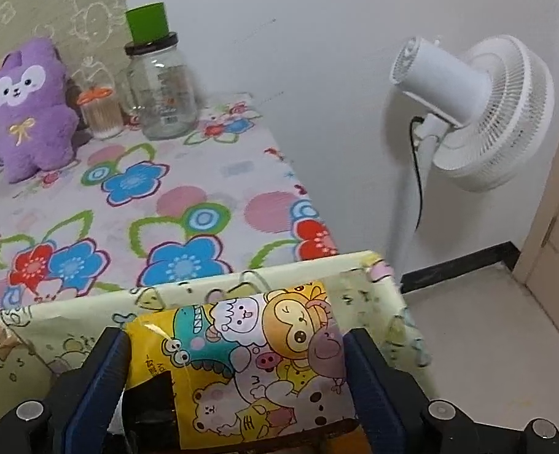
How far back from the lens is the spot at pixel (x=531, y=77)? 44.6 centimetres
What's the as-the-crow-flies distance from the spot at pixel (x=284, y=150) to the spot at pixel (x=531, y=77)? 47.9 centimetres
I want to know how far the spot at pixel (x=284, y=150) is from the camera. 73.3 centimetres
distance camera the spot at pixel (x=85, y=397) 7.4 centimetres
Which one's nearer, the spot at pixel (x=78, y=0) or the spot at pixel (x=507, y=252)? The spot at pixel (x=78, y=0)
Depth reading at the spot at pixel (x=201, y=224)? 35.2 centimetres
